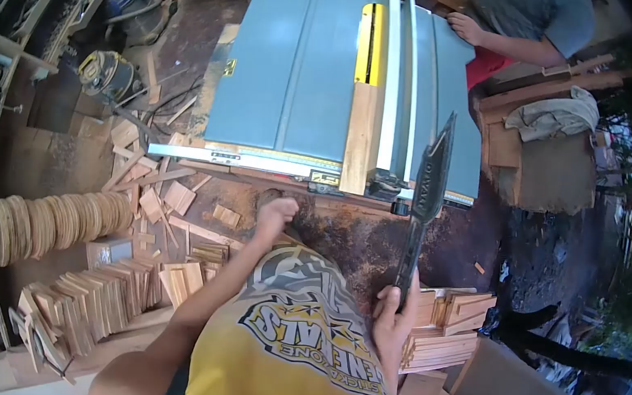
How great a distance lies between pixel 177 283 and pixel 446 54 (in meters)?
1.253

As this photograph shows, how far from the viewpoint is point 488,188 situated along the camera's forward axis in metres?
1.462

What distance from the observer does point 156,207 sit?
1257mm

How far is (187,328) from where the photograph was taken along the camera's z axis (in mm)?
320

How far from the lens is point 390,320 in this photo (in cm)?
34.2

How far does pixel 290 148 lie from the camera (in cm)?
51.9

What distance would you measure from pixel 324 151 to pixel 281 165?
9.4 centimetres

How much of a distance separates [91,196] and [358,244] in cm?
149.7

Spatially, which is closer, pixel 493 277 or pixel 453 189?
pixel 453 189

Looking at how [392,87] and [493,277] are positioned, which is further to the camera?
[493,277]

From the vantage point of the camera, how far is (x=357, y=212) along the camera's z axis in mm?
1410

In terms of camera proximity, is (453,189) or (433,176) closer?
(433,176)

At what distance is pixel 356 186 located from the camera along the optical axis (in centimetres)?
50.3

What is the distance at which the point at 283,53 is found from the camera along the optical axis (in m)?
0.515

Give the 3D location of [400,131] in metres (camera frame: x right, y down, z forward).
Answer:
(0.191, -0.151, 0.534)

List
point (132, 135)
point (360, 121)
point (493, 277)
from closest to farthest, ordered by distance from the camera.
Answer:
point (360, 121) → point (132, 135) → point (493, 277)

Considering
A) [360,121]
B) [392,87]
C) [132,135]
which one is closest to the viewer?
[392,87]

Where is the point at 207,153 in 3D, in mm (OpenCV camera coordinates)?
(-235, -99, 505)

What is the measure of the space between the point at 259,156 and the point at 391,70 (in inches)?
13.07

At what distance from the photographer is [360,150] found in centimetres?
50.7

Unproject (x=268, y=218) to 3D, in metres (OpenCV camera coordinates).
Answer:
(-0.096, 0.041, 0.499)

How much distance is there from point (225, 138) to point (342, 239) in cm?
102.2

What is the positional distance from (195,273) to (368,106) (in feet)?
2.879
